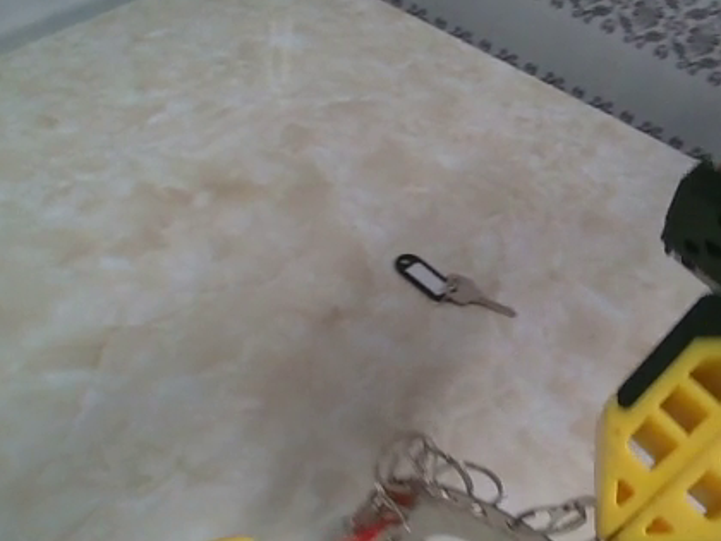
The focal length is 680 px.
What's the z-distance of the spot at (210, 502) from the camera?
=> 33.7 centimeters.
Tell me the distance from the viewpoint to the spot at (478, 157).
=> 57.2 centimeters.
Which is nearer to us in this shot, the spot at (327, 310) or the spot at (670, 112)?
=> The spot at (327, 310).
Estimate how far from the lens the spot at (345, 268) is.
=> 46.1 centimeters.
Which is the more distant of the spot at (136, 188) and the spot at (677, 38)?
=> The spot at (677, 38).
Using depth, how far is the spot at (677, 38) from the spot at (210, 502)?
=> 60.8 centimeters.
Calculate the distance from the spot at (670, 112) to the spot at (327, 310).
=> 47.3 centimeters.
